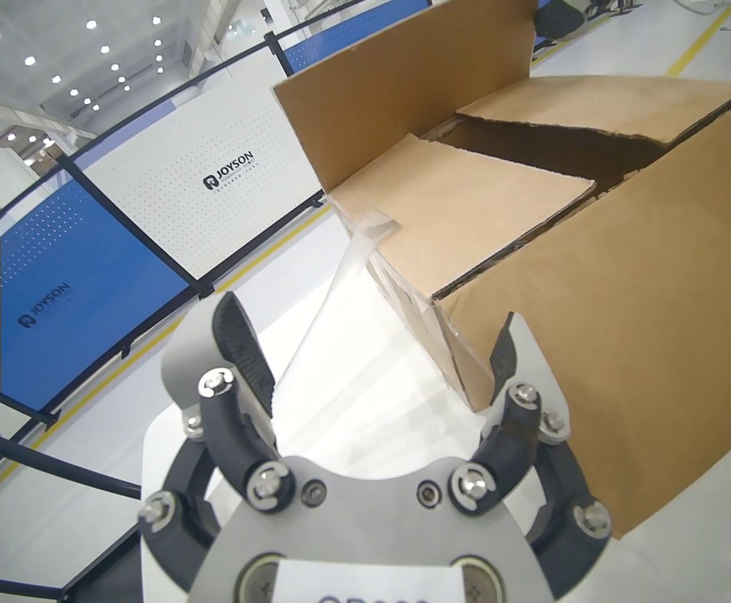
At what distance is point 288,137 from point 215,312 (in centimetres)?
242.1

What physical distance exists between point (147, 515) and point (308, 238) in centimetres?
214.4

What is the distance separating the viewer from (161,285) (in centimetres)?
195.3

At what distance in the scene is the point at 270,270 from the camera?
6.484 ft

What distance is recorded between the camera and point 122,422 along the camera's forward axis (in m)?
1.47

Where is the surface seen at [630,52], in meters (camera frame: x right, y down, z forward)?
(2.419, -2.352, 2.188)

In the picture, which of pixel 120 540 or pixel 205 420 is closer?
pixel 205 420

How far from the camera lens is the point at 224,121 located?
1789 millimetres

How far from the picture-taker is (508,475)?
6.3cm

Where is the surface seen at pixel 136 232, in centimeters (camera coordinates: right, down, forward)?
(-157.8, -45.9, 174.0)

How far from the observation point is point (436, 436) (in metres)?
0.25

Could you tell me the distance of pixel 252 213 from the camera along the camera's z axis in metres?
2.14

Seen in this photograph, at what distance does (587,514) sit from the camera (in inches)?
2.42

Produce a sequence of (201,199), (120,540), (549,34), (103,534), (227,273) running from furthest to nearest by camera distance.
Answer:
1. (227,273)
2. (201,199)
3. (103,534)
4. (120,540)
5. (549,34)

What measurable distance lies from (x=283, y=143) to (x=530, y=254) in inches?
94.07

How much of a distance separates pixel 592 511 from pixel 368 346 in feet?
0.98

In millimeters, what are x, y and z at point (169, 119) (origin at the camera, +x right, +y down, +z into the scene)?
(-1287, -1148, 1627)

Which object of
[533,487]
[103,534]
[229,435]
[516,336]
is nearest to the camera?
[229,435]

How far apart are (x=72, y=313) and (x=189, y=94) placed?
163.1 cm

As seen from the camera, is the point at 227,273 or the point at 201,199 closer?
the point at 201,199

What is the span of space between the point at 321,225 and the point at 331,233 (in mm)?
217

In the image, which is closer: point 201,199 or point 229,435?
point 229,435

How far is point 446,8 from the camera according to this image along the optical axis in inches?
9.00
